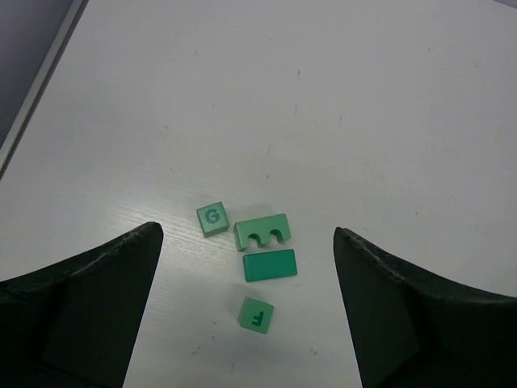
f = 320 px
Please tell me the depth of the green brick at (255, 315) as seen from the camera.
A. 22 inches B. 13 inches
B. 13 inches
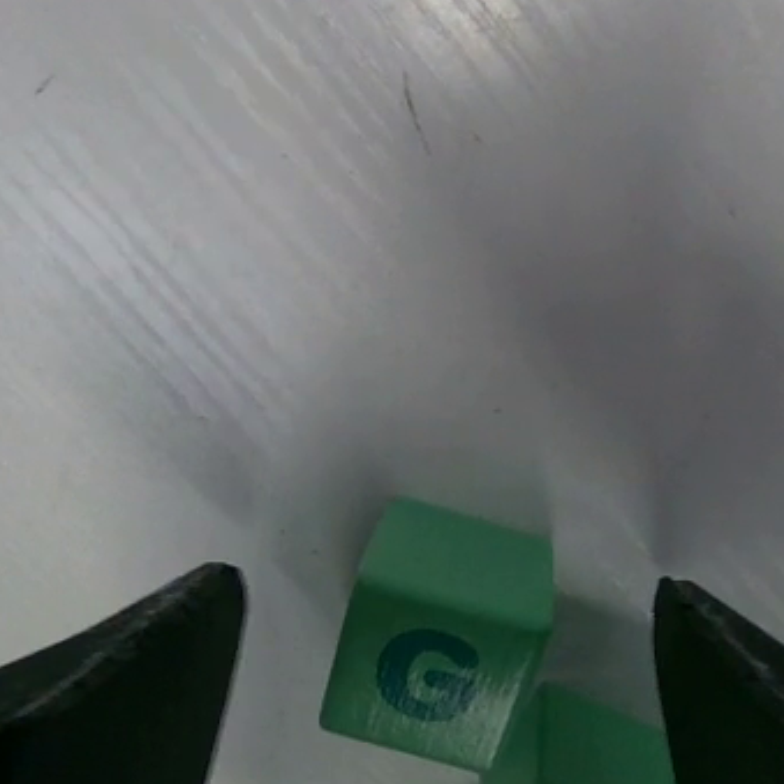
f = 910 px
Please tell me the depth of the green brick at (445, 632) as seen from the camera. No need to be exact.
5 inches
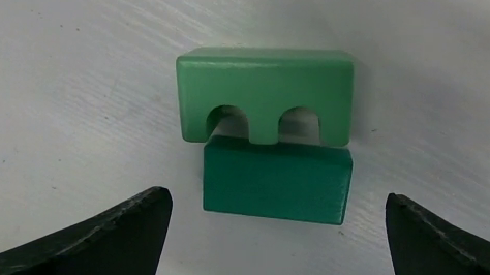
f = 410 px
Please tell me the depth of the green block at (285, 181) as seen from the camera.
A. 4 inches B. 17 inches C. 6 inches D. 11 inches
C. 6 inches
